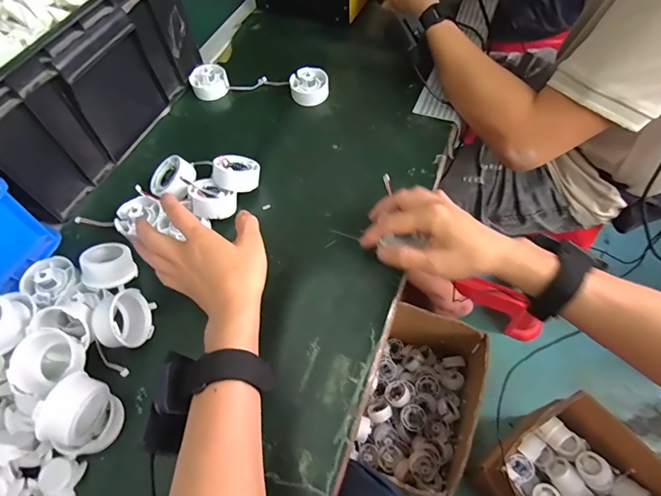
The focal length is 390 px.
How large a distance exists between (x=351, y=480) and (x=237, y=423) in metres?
0.288

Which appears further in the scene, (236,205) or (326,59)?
(326,59)

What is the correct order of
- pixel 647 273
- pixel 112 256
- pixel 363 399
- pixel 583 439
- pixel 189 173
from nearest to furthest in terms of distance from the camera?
pixel 363 399
pixel 112 256
pixel 189 173
pixel 583 439
pixel 647 273

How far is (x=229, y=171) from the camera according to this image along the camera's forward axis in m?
0.452

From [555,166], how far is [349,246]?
1.450 feet

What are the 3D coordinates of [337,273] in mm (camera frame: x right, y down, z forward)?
(8, 27, 419)

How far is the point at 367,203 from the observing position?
1.519 ft

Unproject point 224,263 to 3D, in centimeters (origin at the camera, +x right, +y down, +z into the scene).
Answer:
(-8.7, 1.3, 32.0)

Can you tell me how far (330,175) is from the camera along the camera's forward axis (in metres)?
0.492

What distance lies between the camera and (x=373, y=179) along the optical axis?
1.588ft

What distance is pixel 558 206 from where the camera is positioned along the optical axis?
0.687 meters

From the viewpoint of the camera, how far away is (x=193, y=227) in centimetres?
34.6

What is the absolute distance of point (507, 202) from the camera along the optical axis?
2.320ft

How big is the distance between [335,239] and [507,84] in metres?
0.282

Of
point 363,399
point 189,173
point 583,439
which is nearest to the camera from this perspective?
point 363,399

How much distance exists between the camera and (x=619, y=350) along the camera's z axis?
0.353m

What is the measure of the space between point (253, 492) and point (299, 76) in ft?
1.672

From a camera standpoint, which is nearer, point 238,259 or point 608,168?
point 238,259

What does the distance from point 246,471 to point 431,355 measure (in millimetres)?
857

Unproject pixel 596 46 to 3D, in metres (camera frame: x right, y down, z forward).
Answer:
(0.267, -0.203, 0.399)

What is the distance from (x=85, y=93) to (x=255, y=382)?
39.2cm

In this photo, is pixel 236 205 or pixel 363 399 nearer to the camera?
pixel 363 399

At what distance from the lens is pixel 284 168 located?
50.2cm
